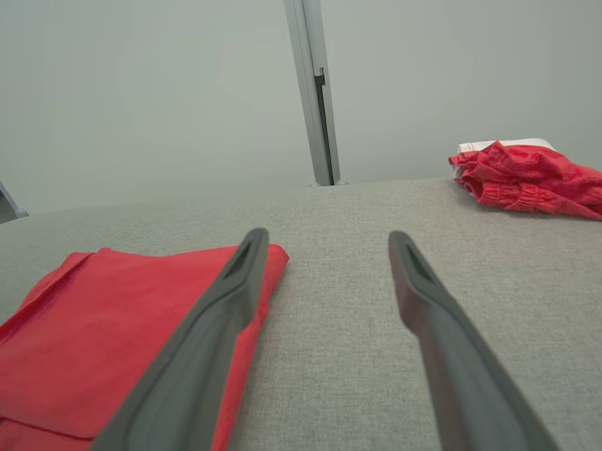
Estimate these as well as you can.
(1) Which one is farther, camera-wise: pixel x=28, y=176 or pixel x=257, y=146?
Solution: Pixel x=28, y=176
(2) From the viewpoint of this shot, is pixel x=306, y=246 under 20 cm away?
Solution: No
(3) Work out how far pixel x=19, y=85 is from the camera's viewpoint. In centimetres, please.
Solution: 82.0 cm
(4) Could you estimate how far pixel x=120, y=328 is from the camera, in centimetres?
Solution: 22.1 cm
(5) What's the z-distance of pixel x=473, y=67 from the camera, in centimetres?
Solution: 57.3 cm
